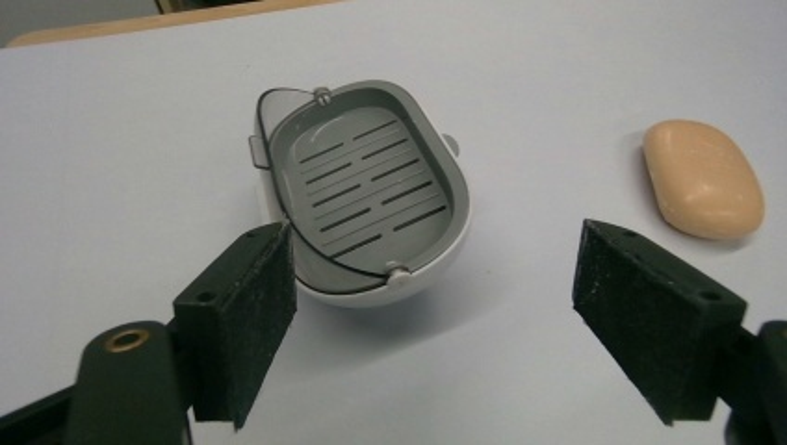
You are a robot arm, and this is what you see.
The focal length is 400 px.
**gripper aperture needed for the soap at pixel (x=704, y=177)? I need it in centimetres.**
about 6.1 centimetres

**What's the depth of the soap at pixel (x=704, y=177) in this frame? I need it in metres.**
about 0.224 metres

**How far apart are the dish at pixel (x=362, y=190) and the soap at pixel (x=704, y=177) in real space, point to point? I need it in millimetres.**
about 191 millimetres

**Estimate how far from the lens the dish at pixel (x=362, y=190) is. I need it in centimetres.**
about 19.9 centimetres

